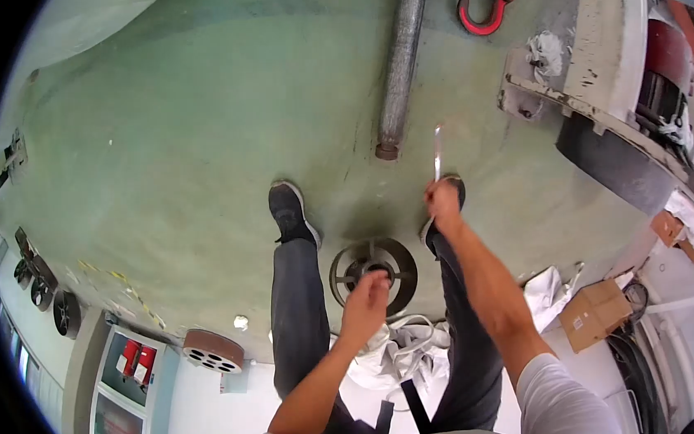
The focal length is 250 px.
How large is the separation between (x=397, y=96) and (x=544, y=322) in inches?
85.97

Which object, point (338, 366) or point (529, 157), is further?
point (529, 157)

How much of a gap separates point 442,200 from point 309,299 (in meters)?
0.367

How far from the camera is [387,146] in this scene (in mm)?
631

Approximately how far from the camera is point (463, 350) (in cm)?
44.0

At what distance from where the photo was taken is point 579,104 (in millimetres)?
298

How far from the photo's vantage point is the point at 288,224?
2.384 feet

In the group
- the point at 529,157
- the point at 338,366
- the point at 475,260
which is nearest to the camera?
the point at 338,366

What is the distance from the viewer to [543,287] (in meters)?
1.213

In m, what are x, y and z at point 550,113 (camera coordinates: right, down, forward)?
(0.663, -0.345, 0.581)

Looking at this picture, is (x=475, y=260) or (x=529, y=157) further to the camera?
(x=529, y=157)

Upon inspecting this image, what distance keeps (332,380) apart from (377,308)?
0.144 metres

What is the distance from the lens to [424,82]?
22.85 inches

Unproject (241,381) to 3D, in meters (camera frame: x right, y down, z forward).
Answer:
(-0.853, 1.267, 1.542)

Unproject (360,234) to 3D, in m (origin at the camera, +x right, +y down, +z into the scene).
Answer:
(0.045, 0.062, 0.881)

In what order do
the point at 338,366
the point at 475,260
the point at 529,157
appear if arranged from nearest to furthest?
1. the point at 338,366
2. the point at 475,260
3. the point at 529,157

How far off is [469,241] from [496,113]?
46.9cm

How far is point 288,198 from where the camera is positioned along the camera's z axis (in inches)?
28.70

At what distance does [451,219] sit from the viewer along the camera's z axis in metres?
0.485

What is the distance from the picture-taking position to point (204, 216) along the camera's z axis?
2.730 feet

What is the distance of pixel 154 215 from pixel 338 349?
1.000 meters

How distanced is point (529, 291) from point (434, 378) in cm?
79.1
